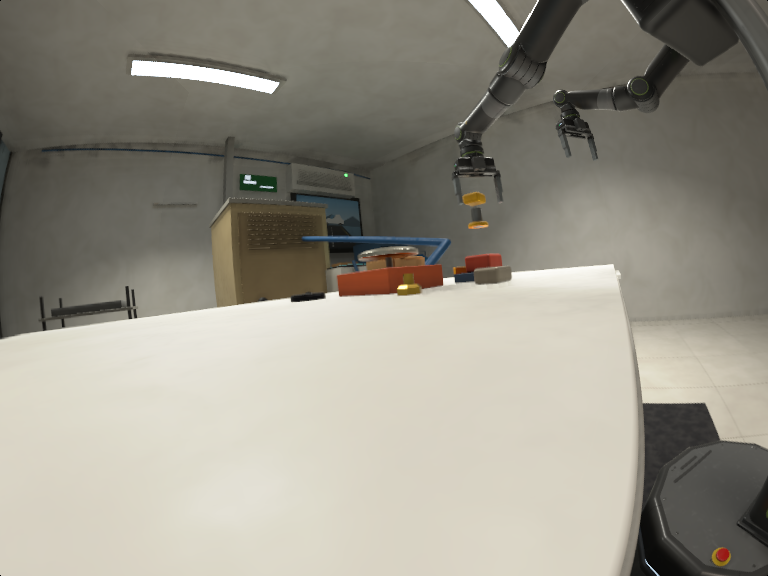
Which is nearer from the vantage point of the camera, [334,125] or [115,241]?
[115,241]

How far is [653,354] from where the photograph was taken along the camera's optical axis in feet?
5.160

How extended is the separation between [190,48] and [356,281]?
9.203 feet

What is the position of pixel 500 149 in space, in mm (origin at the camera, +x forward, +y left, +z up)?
(3646, -1697, 2018)

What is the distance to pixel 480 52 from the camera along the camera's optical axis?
7.098ft

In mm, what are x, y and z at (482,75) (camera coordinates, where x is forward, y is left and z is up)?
(2572, -1137, 2453)

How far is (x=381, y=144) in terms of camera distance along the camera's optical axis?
441.2 centimetres

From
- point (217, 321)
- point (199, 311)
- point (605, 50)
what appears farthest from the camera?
point (605, 50)

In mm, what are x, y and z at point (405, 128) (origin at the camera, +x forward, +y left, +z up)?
(3909, -325, 2412)

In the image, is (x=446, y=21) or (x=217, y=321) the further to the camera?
(x=446, y=21)

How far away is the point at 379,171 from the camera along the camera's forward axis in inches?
212.72

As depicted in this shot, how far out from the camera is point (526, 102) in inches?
120.95

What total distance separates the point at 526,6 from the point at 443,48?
967mm

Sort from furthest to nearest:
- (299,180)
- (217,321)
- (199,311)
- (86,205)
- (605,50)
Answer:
(299,180)
(86,205)
(605,50)
(199,311)
(217,321)

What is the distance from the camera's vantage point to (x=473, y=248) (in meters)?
4.191

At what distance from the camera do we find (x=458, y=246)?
4374 millimetres

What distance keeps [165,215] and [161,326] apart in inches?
148.99

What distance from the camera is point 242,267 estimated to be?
6.916 ft

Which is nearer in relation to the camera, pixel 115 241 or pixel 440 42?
pixel 440 42

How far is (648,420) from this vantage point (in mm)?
869

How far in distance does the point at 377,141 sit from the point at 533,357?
15.860 ft

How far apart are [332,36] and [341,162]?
3127 millimetres

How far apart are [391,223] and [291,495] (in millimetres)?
5432
